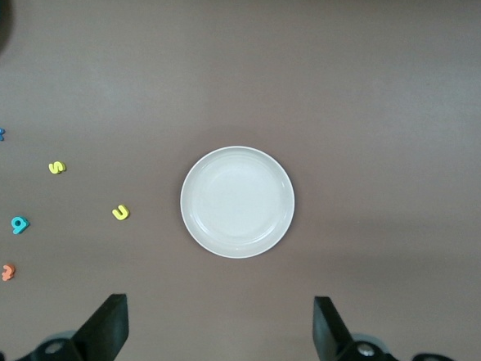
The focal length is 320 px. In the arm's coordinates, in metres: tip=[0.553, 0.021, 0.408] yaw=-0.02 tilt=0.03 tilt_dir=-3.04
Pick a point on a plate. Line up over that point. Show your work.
Plate: at (237, 196)
Going straight down, the gripper lands at: (242, 194)
Error right in the image ≈ -0.009 m
Error up in the image ≈ -0.004 m
Image right, in the arm's axes = (cos(yaw), sin(yaw)) = (cos(-0.02), sin(-0.02)) = (1.000, -0.020)
Image up, in the arm's axes = (-sin(yaw), cos(yaw)) = (0.020, 1.000)
Move = error right × image right + error up × image up = -0.009 × (1.000, -0.020) + (-0.004) × (0.020, 1.000) = (-0.009, -0.004) m
New position = tip + move = (0.553, 0.021) + (-0.009, -0.004) = (0.544, 0.017) m
Distance to move = √((-0.009)² + (-0.004)²) = 0.010 m
Lined up to begin with (within 0.02 m)? 0.010 < 0.02, so yes
